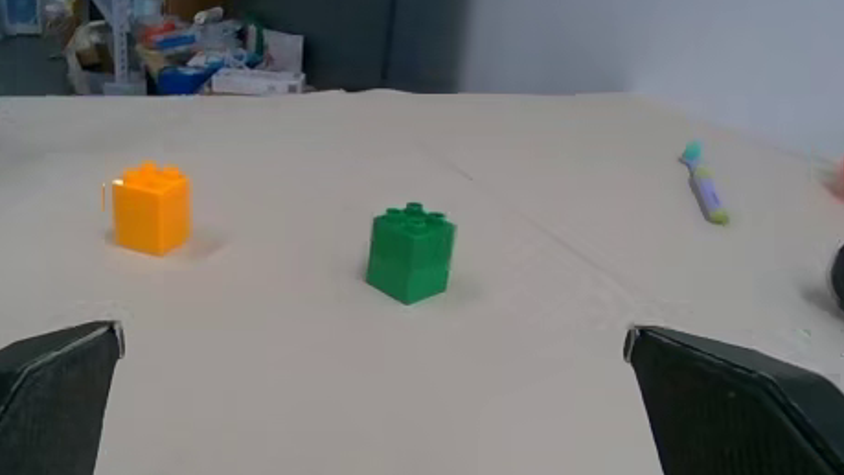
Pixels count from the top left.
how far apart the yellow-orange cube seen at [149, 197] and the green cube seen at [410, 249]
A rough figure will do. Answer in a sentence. It's about 141 millimeters.
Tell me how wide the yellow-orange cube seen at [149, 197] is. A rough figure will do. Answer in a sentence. I'd put it at 41 millimeters.
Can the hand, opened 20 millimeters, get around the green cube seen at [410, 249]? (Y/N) N
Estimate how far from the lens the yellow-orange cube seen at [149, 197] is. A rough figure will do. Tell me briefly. Roughly 386 millimeters.
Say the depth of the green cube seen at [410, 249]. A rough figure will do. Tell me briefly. Looks like 362 millimeters.
